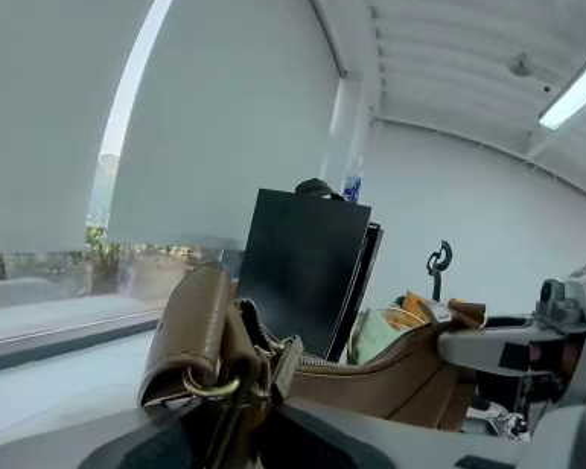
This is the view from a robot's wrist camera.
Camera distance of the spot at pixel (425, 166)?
Roughly 2.852 m.
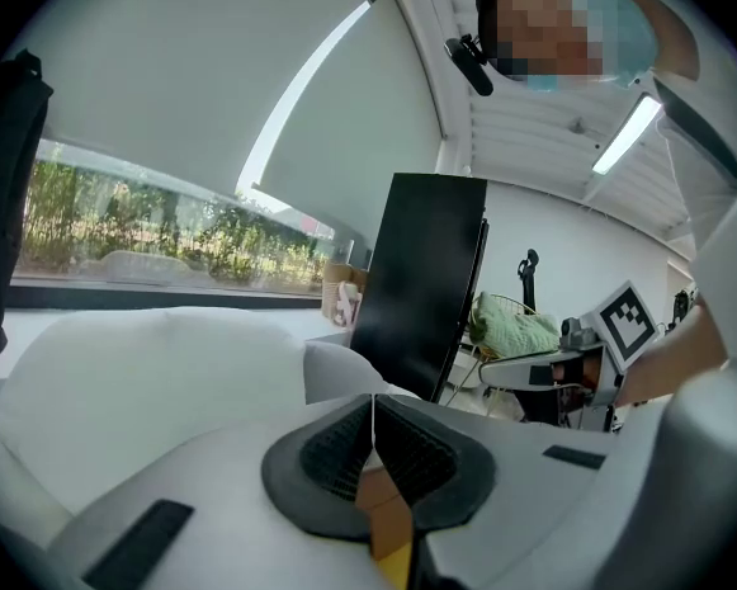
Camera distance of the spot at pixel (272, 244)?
Roughly 0.763 m.
